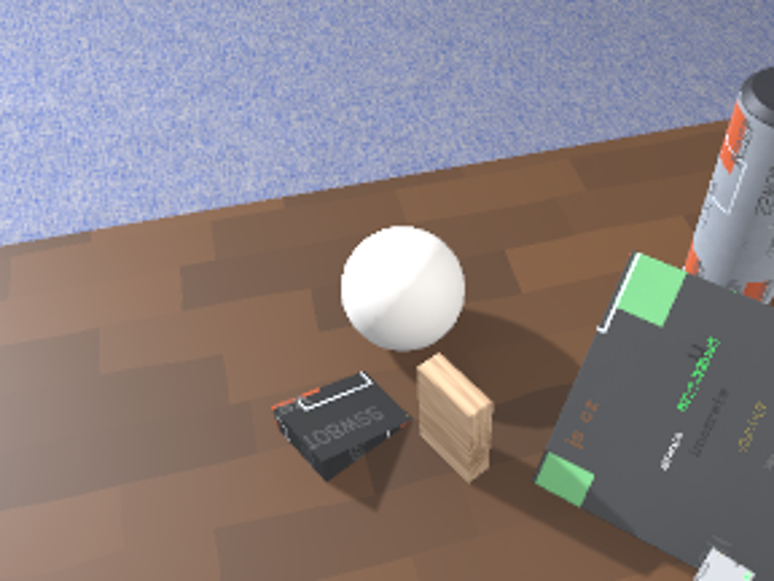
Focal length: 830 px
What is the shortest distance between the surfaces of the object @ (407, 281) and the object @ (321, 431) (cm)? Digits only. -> 1.7
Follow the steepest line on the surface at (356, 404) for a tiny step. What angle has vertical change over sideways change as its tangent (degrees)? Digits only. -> 19
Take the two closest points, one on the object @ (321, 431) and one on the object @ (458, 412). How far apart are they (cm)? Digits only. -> 1.0
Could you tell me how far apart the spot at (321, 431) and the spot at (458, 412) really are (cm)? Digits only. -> 7.8
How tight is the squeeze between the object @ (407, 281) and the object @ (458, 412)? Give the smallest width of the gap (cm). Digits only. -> 3.3
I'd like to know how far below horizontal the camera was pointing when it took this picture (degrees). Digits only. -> 47
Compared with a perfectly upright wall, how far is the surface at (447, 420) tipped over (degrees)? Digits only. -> 0
